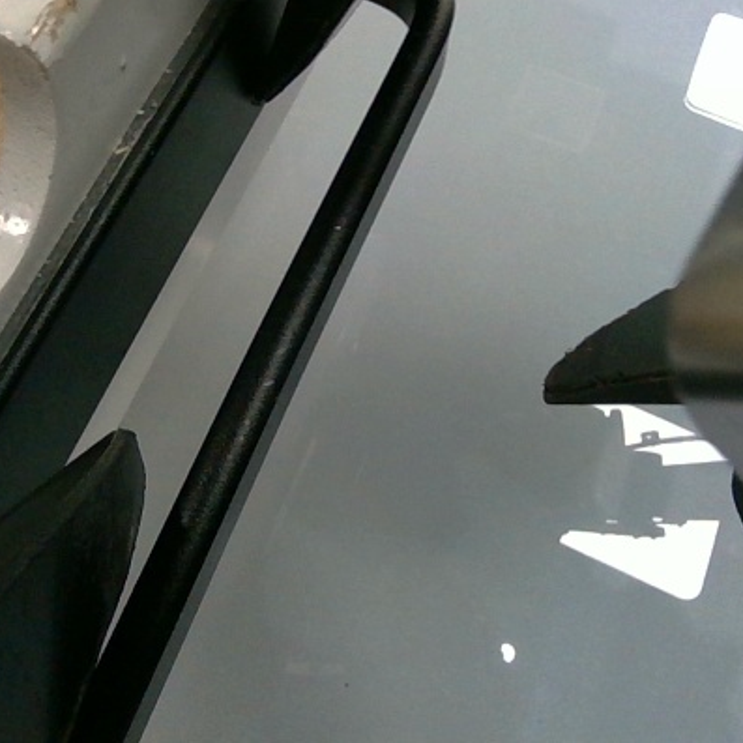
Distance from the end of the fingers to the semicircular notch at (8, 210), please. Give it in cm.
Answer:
6.3 centimetres.
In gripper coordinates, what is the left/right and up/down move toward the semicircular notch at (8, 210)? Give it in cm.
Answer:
Left: 5.3 centimetres / up: 3.3 centimetres.
